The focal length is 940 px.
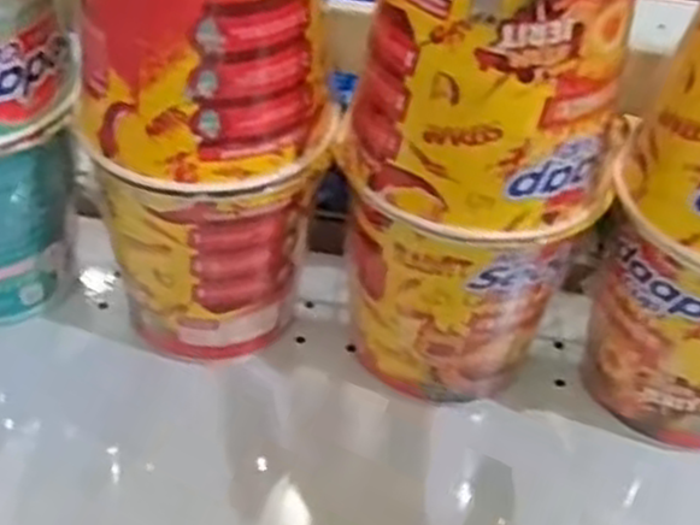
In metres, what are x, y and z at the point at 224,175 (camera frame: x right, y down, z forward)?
(-0.048, -0.033, 0.355)

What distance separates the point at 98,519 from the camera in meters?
0.374

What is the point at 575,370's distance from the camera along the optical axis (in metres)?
0.459

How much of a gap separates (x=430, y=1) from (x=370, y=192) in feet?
0.263

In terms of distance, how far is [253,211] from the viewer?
1.221 feet

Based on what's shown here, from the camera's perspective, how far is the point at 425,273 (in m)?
0.373

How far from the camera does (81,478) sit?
387mm

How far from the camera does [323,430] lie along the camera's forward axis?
41.6 cm

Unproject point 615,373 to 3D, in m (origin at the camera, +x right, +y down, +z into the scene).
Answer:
(0.115, 0.049, 0.417)

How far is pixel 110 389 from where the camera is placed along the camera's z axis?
419mm

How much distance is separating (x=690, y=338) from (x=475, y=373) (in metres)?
0.090

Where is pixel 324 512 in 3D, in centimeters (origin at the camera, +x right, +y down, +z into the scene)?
(-1.1, 10.3, 38.5)

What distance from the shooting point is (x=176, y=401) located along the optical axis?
419 millimetres

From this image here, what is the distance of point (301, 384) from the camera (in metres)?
0.434

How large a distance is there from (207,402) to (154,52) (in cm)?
16.6

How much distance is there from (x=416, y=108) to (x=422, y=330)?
10.4 centimetres
